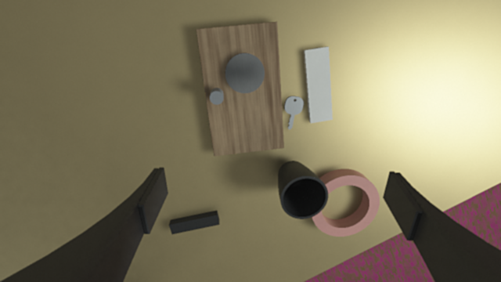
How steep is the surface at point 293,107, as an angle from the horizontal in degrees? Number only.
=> 0
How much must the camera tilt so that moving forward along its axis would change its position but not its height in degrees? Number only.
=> 70
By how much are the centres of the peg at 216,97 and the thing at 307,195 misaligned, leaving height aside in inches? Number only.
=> 7
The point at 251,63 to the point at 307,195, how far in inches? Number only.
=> 8
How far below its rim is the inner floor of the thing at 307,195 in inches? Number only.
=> 3
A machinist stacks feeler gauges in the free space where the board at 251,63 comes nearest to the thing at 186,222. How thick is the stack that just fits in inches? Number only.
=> 4
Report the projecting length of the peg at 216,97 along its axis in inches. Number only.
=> 1
